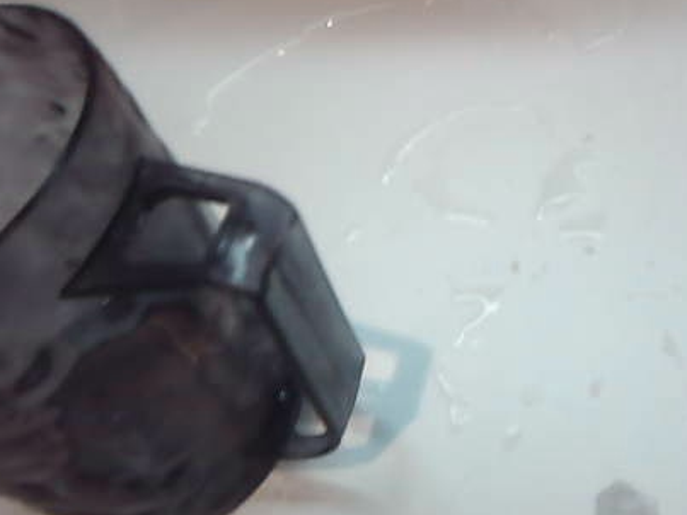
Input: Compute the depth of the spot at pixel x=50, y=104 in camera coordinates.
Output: That's 168 mm.
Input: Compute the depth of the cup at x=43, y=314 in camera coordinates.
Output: That's 126 mm.
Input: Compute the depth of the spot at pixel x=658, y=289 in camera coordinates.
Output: That's 181 mm.
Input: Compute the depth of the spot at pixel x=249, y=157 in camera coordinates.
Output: That's 256 mm.
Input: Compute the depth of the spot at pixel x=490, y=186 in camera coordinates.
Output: That's 216 mm.
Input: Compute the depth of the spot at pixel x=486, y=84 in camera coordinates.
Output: That's 239 mm.
